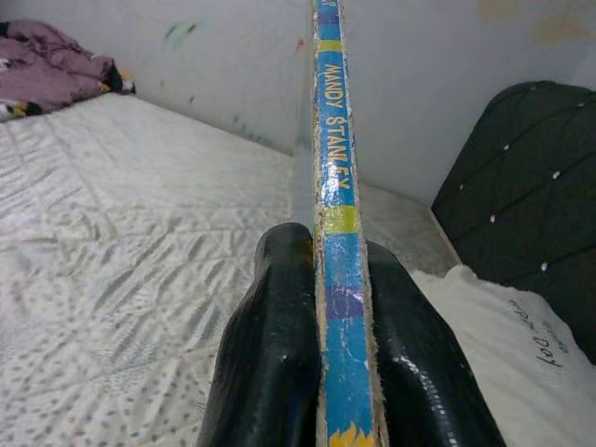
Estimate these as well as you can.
Of the spot at (312,295) and the spot at (47,379), the camera is farther from the spot at (47,379).
From where the picture was taken, the spot at (548,220) is about 87.3 centimeters away.
Measured from the camera, the spot at (185,27) is 136.5 centimeters away.
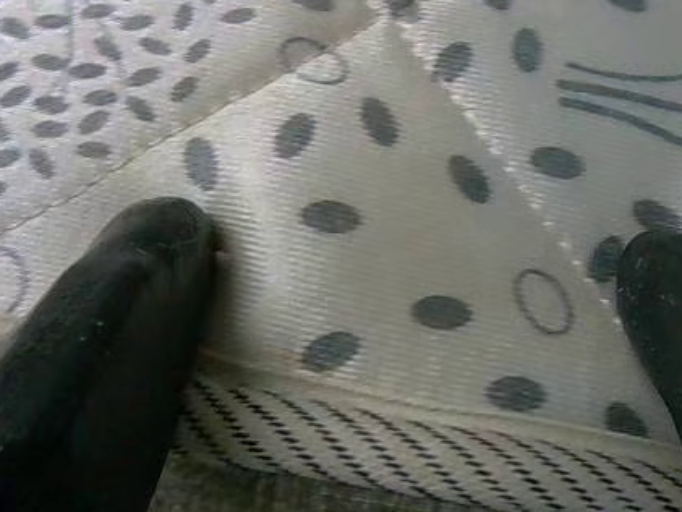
From where the picture was taken, the spot at (549,371) is about 9.4 centimeters away.
Measured from the camera, the spot at (630,428) is 9.1 centimeters away.
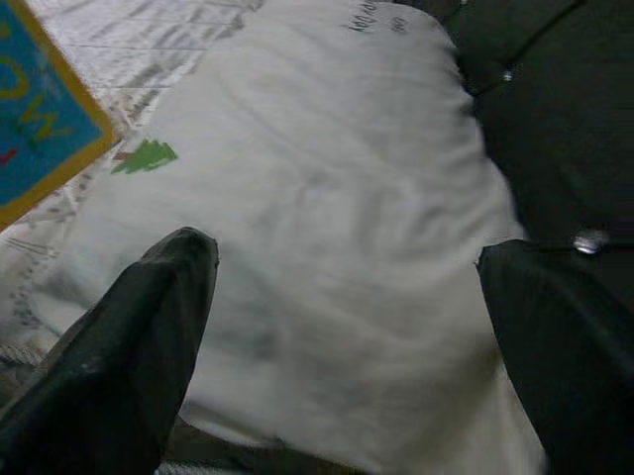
From where the picture was taken, the spot at (318,441) is about 25.9 centimeters away.
Measured from the camera, the spot at (338,309) is 23.5 centimeters away.
